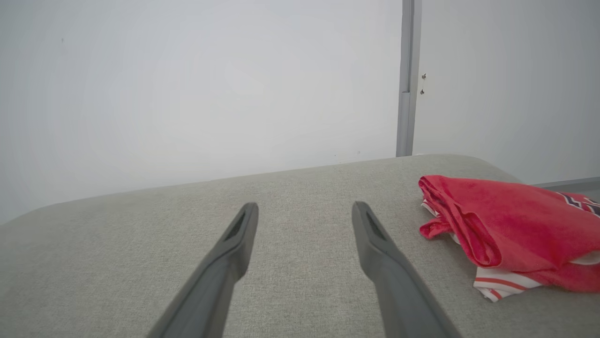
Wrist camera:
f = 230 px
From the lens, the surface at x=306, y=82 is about 56 centimetres away.
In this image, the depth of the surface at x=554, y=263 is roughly 18 centimetres.
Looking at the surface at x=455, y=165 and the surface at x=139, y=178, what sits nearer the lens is the surface at x=455, y=165.
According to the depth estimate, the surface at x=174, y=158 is 65 centimetres from the camera.
